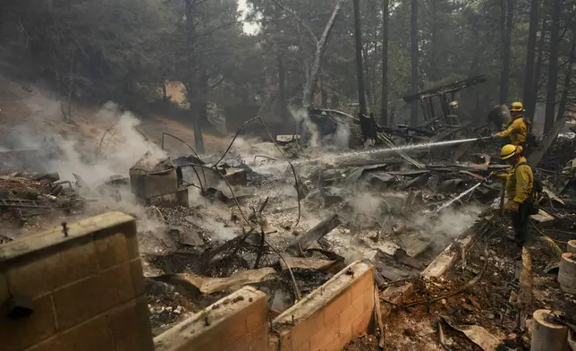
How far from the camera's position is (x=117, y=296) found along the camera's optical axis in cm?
233

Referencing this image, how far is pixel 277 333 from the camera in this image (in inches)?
146

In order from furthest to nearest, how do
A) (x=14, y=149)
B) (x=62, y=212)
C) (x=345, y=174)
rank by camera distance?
1. (x=14, y=149)
2. (x=345, y=174)
3. (x=62, y=212)

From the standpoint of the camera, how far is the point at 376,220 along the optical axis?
31.3 feet

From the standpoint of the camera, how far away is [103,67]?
30344 mm

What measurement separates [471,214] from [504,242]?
1.82 metres

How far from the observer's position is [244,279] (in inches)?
210

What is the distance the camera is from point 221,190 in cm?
1085

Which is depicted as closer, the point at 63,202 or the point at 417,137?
the point at 63,202

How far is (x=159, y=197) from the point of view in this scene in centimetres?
808

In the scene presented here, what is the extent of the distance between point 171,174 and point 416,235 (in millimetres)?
5544

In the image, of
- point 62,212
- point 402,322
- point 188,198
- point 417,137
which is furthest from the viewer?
point 417,137

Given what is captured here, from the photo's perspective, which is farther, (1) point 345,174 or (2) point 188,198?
(1) point 345,174

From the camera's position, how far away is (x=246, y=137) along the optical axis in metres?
30.5

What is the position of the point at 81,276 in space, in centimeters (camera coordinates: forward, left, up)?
(214, 113, -55)

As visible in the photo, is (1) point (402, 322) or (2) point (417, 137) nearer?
(1) point (402, 322)

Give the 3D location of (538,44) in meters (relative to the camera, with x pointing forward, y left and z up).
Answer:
(25.41, -16.38, 8.56)

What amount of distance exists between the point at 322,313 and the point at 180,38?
2856 centimetres

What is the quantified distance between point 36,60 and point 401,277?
29.8 meters

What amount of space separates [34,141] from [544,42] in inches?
1186

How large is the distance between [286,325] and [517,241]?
5.75 m

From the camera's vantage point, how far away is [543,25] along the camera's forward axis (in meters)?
23.2

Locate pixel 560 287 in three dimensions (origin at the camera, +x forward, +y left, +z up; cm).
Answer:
(595, -417, -172)
